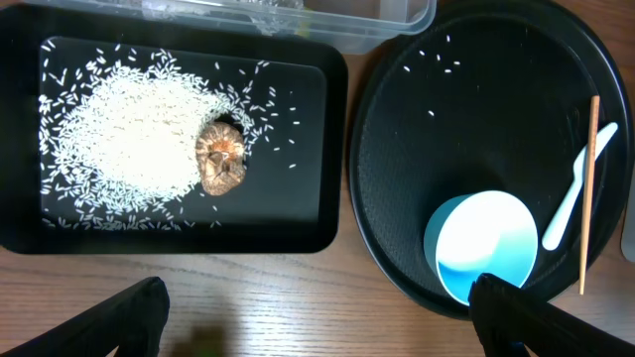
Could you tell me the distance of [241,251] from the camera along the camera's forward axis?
297 millimetres

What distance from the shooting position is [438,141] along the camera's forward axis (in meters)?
0.35

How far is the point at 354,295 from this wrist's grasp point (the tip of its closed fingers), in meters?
0.27

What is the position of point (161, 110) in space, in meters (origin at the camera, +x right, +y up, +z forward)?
(-0.142, 0.062, 0.288)

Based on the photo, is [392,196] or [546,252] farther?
[546,252]

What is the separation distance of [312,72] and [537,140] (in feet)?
0.91

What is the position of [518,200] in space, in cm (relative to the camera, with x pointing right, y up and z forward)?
(20.3, -2.2, 32.7)

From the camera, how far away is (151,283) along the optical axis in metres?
0.09

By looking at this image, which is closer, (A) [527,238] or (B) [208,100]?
(B) [208,100]

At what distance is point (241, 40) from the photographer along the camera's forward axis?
0.28 m

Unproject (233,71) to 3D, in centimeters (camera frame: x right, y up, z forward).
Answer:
(-8.0, 10.0, 29.9)

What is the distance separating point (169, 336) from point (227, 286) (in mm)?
73

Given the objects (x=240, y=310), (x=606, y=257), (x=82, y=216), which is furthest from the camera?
(x=606, y=257)

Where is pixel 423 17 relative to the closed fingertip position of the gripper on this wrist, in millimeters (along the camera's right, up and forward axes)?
(76, 151, 136)

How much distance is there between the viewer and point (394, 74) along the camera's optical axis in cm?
33.1

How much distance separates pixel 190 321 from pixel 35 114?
0.23m

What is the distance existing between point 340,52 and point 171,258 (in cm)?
25.8

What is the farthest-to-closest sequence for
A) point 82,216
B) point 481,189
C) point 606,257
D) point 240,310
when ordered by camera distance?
point 606,257 → point 481,189 → point 240,310 → point 82,216

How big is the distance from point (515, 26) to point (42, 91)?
0.47 meters

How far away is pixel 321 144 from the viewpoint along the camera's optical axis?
32.4 cm

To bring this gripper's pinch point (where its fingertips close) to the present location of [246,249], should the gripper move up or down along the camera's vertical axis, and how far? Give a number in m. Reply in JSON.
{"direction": "down", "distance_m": 0.032}

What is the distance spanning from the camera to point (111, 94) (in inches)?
10.98

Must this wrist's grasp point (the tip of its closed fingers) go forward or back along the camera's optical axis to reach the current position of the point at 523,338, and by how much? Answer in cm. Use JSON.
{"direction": "back", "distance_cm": 2.2}

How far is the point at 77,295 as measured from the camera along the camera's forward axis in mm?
292

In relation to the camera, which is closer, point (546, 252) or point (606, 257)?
point (546, 252)

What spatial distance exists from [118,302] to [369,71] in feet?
1.00

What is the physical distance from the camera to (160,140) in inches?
11.42
